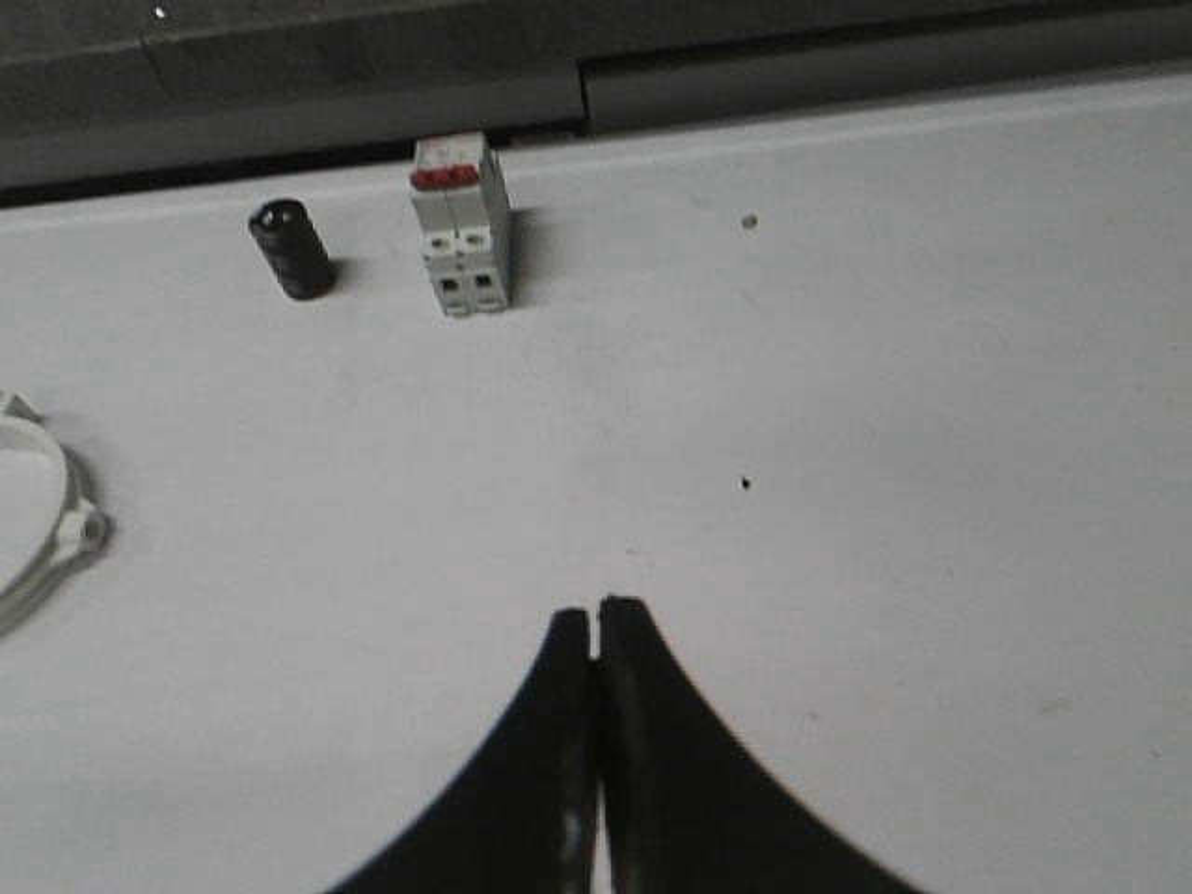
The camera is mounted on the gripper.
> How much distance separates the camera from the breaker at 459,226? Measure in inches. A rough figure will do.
18 inches
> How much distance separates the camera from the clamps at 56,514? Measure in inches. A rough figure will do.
16 inches
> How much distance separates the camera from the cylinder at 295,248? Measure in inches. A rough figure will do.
19 inches
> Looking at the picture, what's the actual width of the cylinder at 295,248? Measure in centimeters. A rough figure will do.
3 centimeters
